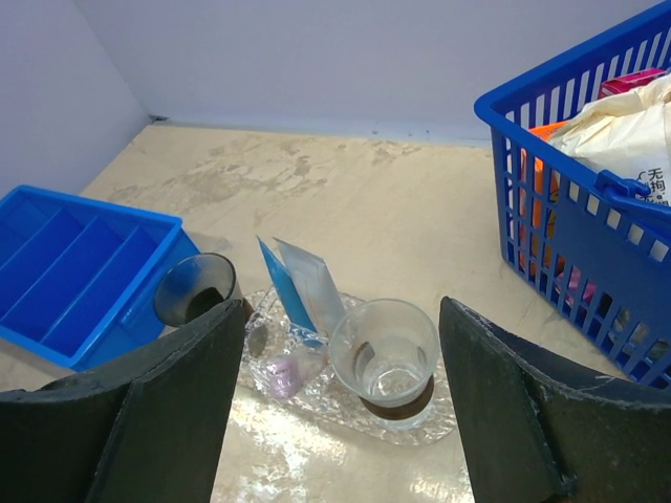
* **gap fingertips the clearer cup at column 385, row 345:** 23.6 centimetres.
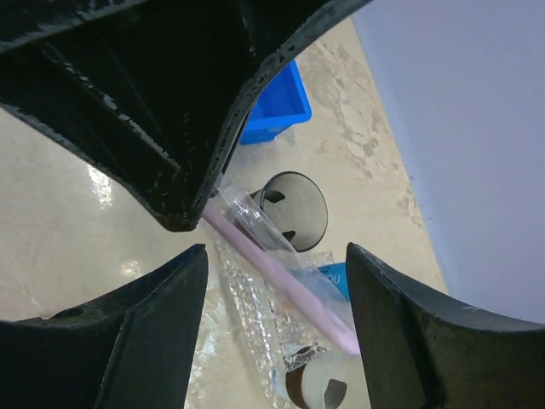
* **gap fingertips the blue bin at column 283, row 106:** 32.1 centimetres.
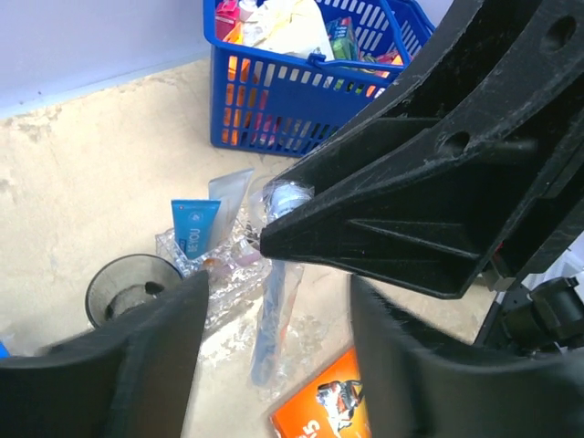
* **gap fingertips the basket at column 278, row 104:** 41.2 centimetres.
